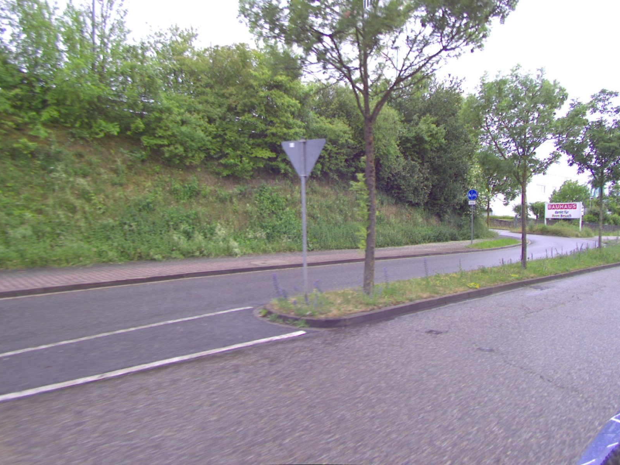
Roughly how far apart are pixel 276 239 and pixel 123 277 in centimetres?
714

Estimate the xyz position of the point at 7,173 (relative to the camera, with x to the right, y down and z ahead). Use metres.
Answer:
(-8.56, -1.60, 10.97)

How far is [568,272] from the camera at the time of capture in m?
13.0

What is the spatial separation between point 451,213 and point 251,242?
1856cm

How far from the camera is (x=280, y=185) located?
692 inches

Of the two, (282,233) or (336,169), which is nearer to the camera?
(282,233)

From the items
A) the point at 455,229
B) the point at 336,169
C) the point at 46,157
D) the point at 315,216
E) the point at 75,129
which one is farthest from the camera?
the point at 455,229

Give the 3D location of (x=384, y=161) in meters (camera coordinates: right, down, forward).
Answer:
(4.26, -3.89, 21.75)

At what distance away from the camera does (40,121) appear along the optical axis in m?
12.4

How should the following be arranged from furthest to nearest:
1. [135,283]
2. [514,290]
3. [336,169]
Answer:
[336,169], [514,290], [135,283]

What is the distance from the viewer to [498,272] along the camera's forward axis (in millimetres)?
11065

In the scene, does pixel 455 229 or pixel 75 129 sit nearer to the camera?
pixel 75 129

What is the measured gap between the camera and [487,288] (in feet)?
30.3

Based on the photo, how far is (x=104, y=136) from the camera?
13.8 meters

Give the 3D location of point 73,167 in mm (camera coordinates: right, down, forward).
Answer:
(-7515, -1982, 12291)

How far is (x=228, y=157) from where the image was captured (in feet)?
53.9

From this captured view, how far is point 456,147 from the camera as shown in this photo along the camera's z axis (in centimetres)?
2552

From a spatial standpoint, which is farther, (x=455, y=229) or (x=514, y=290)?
(x=455, y=229)

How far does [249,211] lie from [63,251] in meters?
7.19

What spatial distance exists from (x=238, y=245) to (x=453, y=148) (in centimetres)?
1724

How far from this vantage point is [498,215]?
2191 inches

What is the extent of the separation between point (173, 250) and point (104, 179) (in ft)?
10.8

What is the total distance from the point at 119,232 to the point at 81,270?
8.30ft
